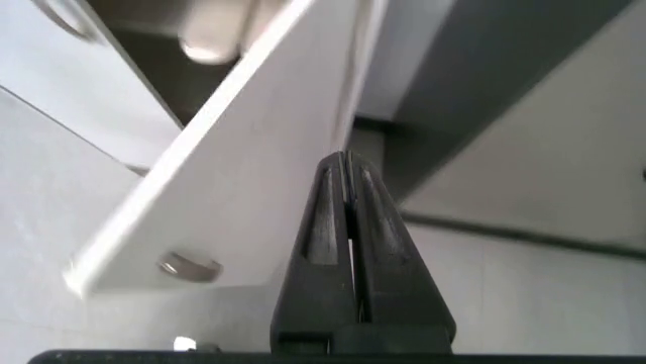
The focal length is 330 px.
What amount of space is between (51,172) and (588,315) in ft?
5.471

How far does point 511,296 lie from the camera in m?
0.945

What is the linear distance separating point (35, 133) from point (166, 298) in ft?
2.262

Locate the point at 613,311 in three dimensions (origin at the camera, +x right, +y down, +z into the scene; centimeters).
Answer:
(85.0, 38.8, 94.0)

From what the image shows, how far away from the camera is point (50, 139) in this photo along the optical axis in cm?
104.3

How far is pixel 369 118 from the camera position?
1.105 m

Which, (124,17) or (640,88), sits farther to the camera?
(124,17)

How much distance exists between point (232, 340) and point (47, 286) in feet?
1.827

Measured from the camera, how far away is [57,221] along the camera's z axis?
38.27 inches

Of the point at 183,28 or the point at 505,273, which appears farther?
the point at 505,273

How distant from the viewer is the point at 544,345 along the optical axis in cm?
91.9

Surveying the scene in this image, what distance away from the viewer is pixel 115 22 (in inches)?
18.22

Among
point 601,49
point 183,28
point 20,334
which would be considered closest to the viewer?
point 601,49

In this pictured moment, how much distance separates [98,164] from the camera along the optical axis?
1022mm

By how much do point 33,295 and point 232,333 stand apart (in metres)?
0.581

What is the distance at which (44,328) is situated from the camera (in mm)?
914

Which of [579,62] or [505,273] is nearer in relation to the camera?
[579,62]

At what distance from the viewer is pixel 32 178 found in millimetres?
1007

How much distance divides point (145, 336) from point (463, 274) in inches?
36.53

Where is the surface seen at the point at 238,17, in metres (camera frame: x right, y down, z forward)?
(-0.110, -0.215, 0.438)

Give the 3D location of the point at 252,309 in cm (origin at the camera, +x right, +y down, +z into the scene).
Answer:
(-19.5, 37.6, 93.7)

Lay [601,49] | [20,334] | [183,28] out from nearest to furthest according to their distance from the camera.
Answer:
[601,49], [183,28], [20,334]

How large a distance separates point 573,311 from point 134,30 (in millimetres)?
1256
